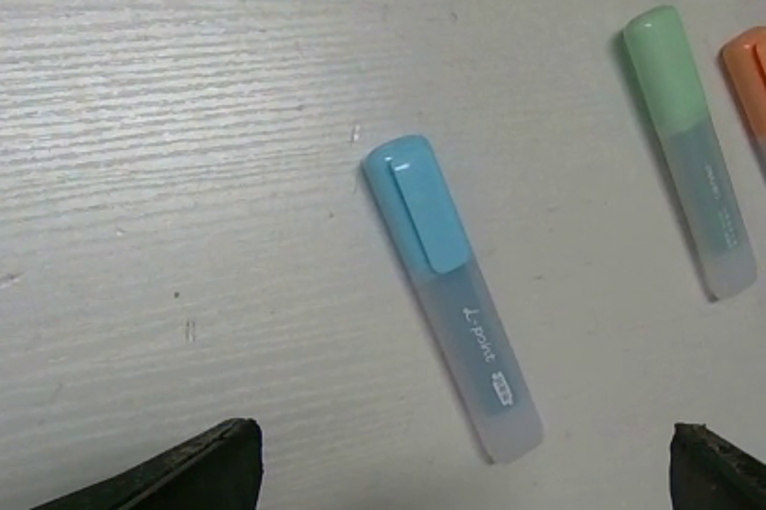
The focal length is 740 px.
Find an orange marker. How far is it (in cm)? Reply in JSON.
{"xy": [757, 66], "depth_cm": 30.0}
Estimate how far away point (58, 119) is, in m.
0.203
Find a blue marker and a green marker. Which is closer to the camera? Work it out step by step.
Blue marker: pixel (403, 175), depth ≈ 23.4 cm
Green marker: pixel (658, 44), depth ≈ 27.4 cm
Depths: 23.4 < 27.4
Closer to the camera: blue marker
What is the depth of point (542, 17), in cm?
26.9
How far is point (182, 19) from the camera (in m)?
0.215
